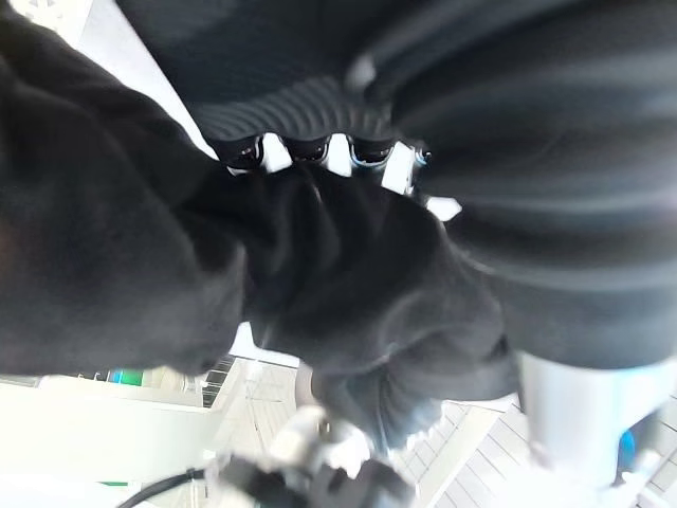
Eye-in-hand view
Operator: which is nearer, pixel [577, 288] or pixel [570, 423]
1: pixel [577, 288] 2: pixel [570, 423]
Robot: 1
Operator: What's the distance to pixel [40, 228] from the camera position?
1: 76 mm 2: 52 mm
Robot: 1
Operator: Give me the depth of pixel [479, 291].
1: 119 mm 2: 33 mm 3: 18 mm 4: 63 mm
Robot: 1
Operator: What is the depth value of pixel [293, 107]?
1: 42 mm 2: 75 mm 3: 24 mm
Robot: 2
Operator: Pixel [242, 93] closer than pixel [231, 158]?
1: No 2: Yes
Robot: 2
